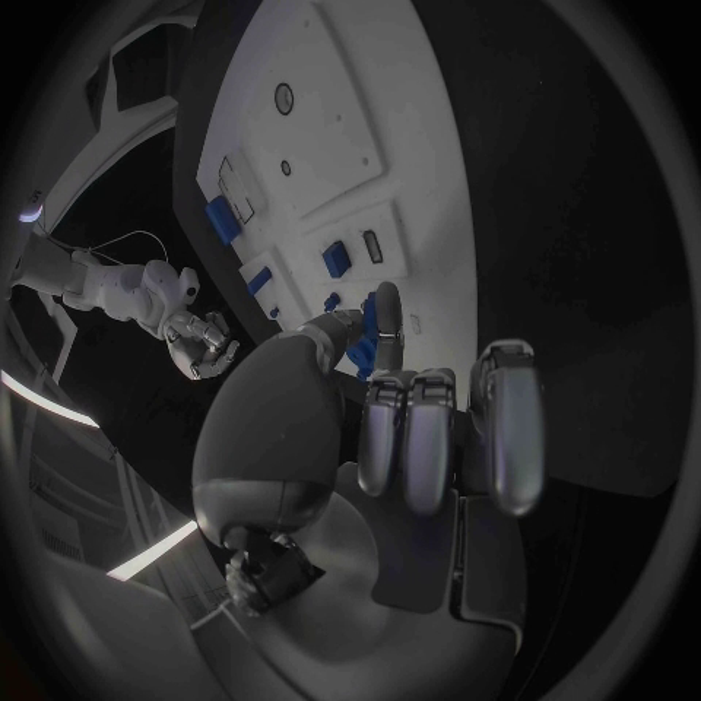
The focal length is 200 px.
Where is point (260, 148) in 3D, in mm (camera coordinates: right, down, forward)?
(-91, -160, 142)

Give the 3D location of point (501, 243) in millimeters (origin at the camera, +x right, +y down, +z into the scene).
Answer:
(96, -57, 101)

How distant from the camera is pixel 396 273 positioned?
158 millimetres

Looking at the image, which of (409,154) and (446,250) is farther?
(446,250)

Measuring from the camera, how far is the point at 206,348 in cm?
31.2

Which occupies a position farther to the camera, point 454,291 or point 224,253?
point 224,253

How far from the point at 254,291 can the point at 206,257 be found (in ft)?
1.343

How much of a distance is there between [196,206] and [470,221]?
0.530m

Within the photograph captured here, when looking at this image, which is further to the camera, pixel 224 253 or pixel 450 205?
pixel 224 253

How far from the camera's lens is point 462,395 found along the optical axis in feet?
0.696

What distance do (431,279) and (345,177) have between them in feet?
0.305

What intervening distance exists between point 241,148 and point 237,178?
3.2 cm

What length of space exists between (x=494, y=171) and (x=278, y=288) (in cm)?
28.9

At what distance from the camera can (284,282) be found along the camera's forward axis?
0.881 feet

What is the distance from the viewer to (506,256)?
103 millimetres

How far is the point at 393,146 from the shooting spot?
10.1 cm

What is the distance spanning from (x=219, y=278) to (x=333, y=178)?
55.2 centimetres

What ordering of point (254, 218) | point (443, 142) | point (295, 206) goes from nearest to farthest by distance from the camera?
point (443, 142) → point (295, 206) → point (254, 218)

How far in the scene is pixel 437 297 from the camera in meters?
0.157

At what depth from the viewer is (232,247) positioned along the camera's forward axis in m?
0.339

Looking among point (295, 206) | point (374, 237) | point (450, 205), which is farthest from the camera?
point (295, 206)

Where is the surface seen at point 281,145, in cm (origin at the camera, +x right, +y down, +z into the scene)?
(-6.4, -14.6, 13.1)

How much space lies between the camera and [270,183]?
177 mm
